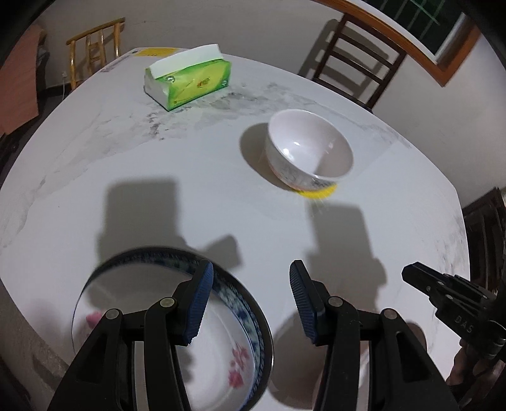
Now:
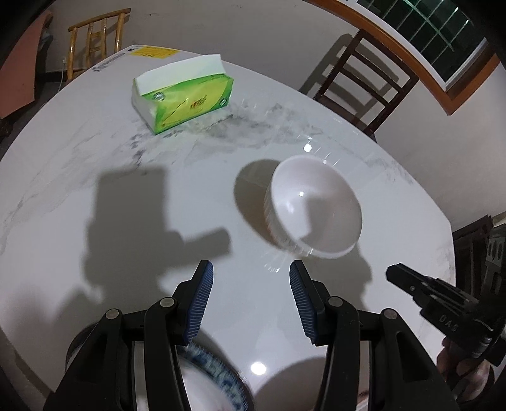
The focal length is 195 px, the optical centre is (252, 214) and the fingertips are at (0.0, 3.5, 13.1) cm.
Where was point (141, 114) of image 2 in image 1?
[154, 97]
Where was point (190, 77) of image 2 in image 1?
[194, 63]
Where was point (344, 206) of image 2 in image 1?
[338, 149]
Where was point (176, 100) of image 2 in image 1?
[185, 81]
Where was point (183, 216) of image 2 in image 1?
[197, 166]
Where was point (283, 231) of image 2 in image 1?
[286, 165]
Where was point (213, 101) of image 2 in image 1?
[216, 82]
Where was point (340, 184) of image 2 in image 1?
[332, 132]
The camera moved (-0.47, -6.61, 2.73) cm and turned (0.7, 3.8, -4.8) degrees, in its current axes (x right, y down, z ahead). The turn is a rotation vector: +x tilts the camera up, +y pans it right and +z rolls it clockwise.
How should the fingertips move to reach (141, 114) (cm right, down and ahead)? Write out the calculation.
Same point in image 1: (154, 97)
Lens distortion: too large to triangulate
Depth ~ 22.9 cm
Right of the camera ~ -16.6 cm
Down from the camera ~ -15.1 cm
Offset = (right, down, depth) - fingertips = (-16.6, -15.1, 22.9) - (0.0, 3.5, 13.1) = (-16.6, -18.6, 9.8) cm
Would the fingertips close on that exact spot? no
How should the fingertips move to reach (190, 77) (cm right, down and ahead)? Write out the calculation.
Same point in image 1: (194, 63)
Lens distortion: too large to triangulate
Depth ~ 20.6 cm
Right of the camera ~ -8.3 cm
Down from the camera ~ -18.6 cm
Offset = (right, down, depth) - fingertips = (-8.3, -18.6, 20.6) - (0.0, 3.5, 13.1) = (-8.3, -22.1, 7.5) cm
Would the fingertips close on that exact spot? no
